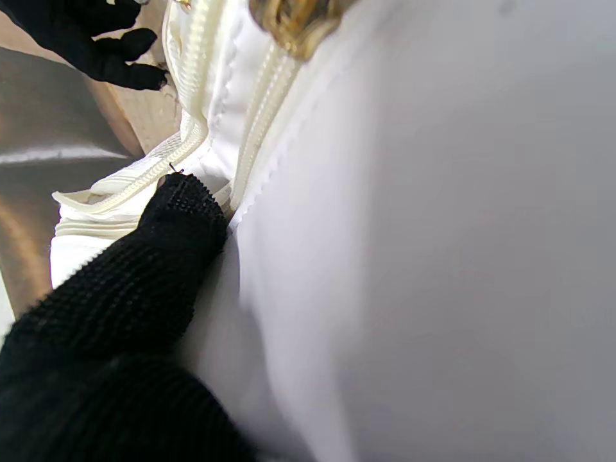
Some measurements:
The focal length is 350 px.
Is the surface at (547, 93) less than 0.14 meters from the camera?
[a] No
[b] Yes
b
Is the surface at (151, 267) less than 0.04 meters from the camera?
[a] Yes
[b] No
b
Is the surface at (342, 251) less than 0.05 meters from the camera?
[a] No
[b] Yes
a
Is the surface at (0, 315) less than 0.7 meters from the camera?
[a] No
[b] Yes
b
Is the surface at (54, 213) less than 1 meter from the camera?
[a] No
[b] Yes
b
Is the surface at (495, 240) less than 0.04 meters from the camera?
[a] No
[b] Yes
a
